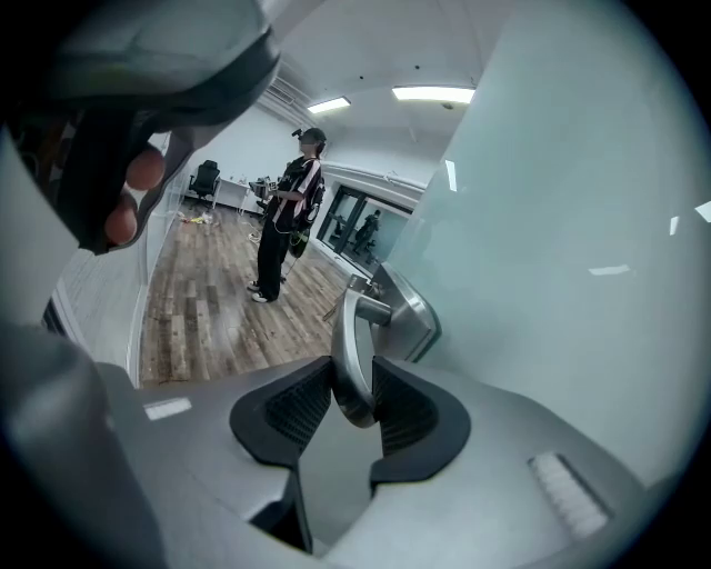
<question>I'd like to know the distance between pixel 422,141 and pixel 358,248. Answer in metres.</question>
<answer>2.57</answer>
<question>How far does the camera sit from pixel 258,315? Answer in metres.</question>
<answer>1.36</answer>
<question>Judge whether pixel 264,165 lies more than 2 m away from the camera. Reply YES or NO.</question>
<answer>YES</answer>
